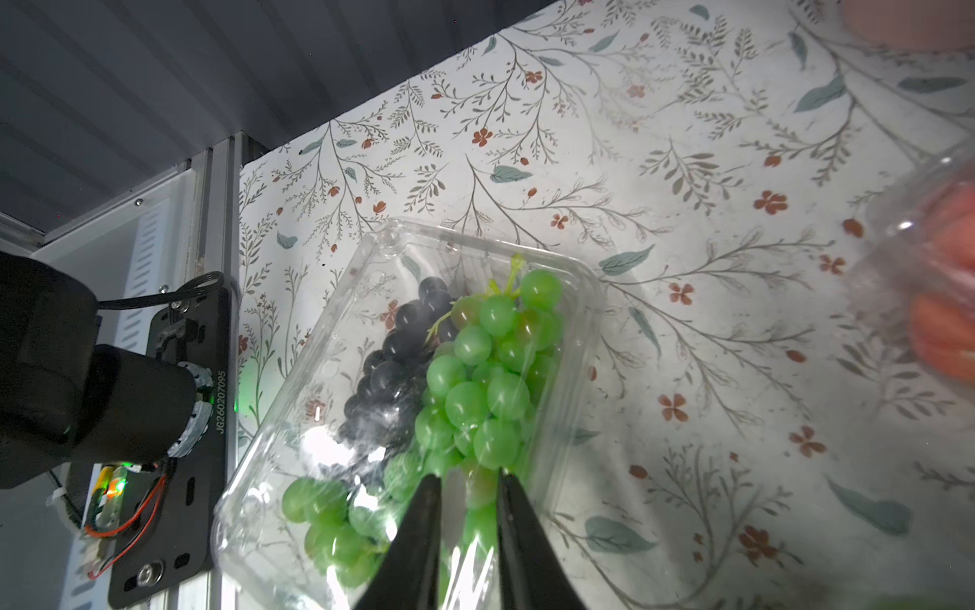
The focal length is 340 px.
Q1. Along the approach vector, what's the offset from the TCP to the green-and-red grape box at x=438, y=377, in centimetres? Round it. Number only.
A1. 6

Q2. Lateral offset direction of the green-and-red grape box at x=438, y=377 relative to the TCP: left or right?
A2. left

